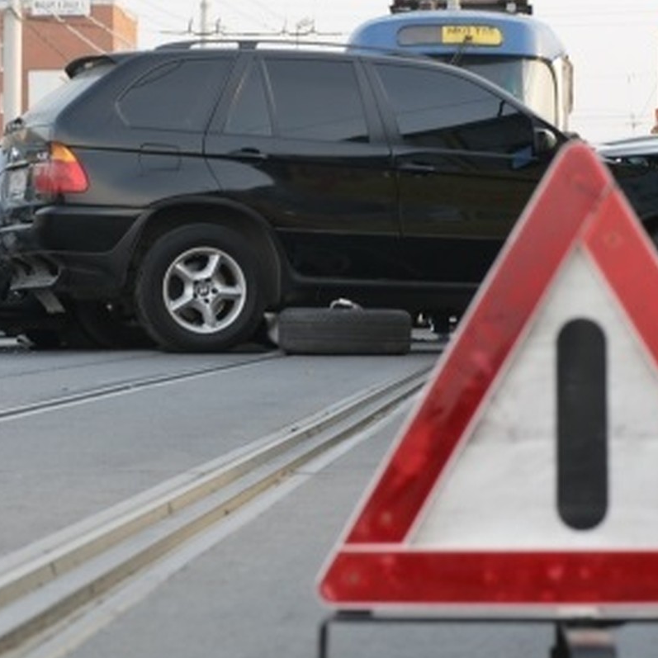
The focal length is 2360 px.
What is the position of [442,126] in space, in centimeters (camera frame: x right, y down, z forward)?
(71, -126, 1475)

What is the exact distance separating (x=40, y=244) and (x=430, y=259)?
2.39 m

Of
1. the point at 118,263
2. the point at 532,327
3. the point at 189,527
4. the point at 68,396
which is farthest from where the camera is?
the point at 118,263

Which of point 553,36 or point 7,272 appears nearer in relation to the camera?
point 7,272

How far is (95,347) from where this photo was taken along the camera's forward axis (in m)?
16.0

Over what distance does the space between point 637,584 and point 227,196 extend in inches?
412

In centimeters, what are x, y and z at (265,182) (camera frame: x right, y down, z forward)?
(-39, -89, 1439)

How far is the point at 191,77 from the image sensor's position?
14.7 m

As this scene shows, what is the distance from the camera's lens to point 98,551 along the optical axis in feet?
18.9

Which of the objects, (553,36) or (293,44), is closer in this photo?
(293,44)

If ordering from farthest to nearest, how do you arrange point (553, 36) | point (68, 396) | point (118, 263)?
1. point (553, 36)
2. point (118, 263)
3. point (68, 396)

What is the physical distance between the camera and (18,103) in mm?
40797

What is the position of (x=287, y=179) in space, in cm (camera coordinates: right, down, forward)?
(-25, -91, 1442)

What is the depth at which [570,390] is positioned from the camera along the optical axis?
4074mm

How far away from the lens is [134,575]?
18.0 feet

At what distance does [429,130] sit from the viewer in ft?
48.3

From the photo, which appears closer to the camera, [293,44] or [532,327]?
[532,327]

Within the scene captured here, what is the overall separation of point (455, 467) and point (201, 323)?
10.4 meters

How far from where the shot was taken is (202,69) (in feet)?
48.2

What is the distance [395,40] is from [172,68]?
8.38 m

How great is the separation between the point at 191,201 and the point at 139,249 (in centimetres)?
43

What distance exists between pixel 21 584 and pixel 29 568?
0.15 metres

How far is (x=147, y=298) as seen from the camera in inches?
559
